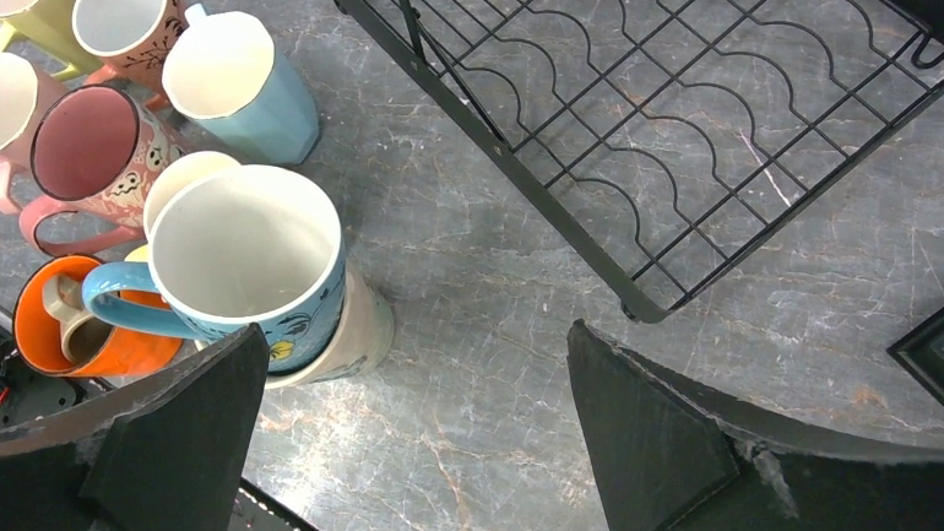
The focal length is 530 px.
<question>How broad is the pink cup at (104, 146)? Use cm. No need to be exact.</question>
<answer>~9 centimetres</answer>
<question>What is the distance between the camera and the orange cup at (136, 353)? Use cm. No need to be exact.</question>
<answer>~40 centimetres</answer>
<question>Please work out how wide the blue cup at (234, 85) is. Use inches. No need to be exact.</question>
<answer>~3 inches</answer>
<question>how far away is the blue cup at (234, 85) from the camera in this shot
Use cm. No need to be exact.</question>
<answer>~36 centimetres</answer>
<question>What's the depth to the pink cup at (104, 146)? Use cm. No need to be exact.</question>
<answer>~36 centimetres</answer>
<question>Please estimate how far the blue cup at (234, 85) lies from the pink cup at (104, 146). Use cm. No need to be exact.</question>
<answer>~10 centimetres</answer>
